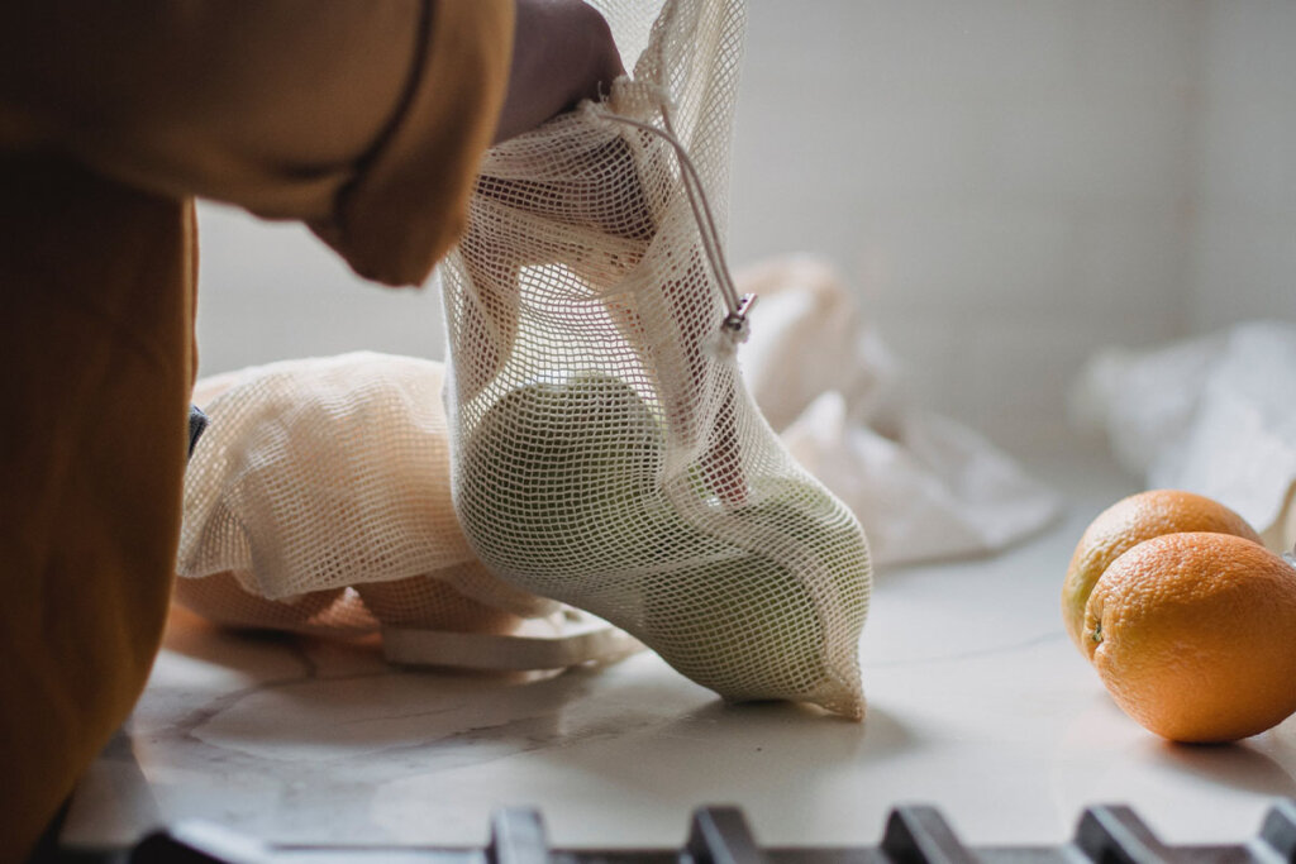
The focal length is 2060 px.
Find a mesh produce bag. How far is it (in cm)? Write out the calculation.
Position in the image: (355, 520)
Endpoints: (195, 399), (572, 663)
Size in the image = √((572 − 195)² + (663 − 399)²) = 460 px
True size ≈ 18.3 cm
Distance from the camera = focal length × true size / size in the image = 2060 × 18.3 / 460 = 82.0 cm
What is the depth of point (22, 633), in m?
0.61
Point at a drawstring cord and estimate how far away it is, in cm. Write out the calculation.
Position in the image: (705, 224)
Endpoints: (661, 108), (749, 333)
Size in the image = √((749 − 661)² + (333 − 108)²) = 242 px
True size ≈ 8.4 cm
Distance from the camera = focal length × true size / size in the image = 2060 × 8.4 / 242 = 71.5 cm
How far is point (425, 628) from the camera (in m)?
0.83
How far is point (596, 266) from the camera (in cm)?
73.4
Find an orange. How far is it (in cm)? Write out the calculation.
Position in the image: (1134, 531)
Endpoints: (1062, 591), (1206, 497)
Size in the image = √((1206 − 1062)² + (591 − 497)²) = 172 px
True size ≈ 6.6 cm
Distance from the camera = focal length × true size / size in the image = 2060 × 6.6 / 172 = 79.0 cm
